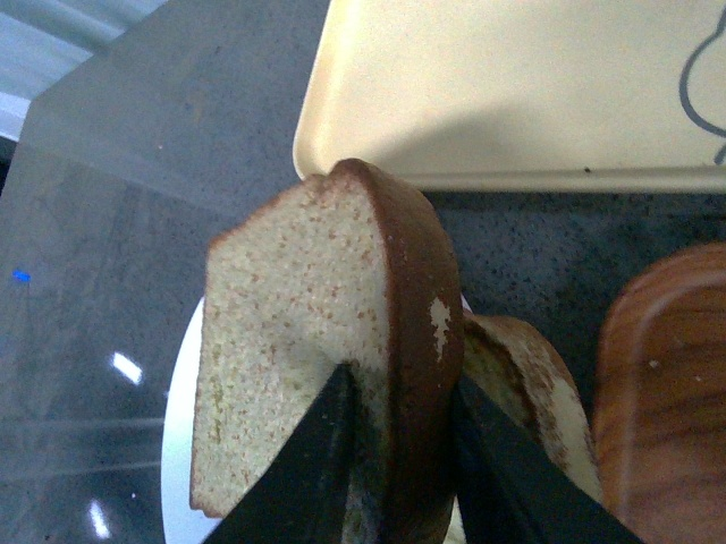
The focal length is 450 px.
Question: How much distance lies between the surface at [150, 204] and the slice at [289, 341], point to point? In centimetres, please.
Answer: 36.5 centimetres

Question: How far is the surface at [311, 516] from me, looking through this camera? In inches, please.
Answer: 2.4 inches

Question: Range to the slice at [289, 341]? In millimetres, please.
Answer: 113 millimetres

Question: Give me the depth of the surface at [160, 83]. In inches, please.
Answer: 18.6 inches

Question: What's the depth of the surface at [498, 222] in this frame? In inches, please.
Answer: 7.0 inches

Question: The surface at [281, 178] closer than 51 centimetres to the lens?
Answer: yes

